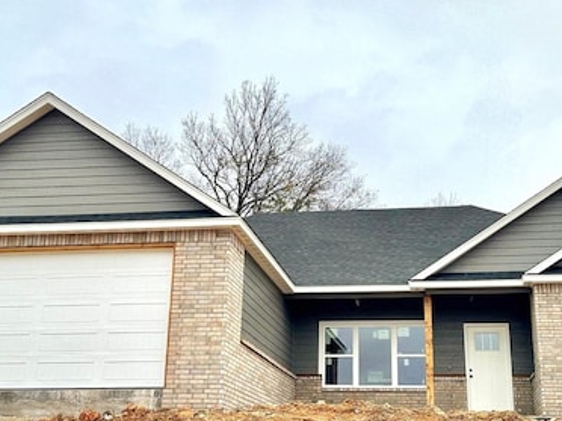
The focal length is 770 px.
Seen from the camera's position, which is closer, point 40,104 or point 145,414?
point 145,414

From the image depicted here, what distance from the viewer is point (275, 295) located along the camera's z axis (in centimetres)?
1566

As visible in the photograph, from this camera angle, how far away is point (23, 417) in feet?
38.6

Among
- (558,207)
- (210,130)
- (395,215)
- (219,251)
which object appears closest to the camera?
(219,251)

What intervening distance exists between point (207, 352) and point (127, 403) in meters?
1.44

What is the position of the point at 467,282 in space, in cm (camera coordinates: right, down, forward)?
(369, 143, 1496)

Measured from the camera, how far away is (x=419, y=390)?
16010 millimetres

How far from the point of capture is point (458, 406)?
15.5 meters

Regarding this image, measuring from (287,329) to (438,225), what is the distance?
17.2 ft

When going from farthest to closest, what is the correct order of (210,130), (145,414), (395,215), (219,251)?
1. (210,130)
2. (395,215)
3. (219,251)
4. (145,414)

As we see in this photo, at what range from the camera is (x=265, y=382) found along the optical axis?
552 inches

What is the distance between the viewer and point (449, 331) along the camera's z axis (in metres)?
16.0

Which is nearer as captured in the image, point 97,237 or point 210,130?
point 97,237

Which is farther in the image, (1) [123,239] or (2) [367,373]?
(2) [367,373]

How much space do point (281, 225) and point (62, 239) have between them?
8.67m

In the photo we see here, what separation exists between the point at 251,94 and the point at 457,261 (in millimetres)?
20890

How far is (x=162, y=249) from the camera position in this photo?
40.9ft

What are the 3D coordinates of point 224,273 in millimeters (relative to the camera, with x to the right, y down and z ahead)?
(-883, 996, 11986)

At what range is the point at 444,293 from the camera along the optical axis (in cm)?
1560

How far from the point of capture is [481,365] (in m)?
15.7

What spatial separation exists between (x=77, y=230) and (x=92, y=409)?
285cm

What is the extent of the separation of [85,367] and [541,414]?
26.4ft

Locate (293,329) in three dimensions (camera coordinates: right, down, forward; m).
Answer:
(0.29, 2.65, 16.90)
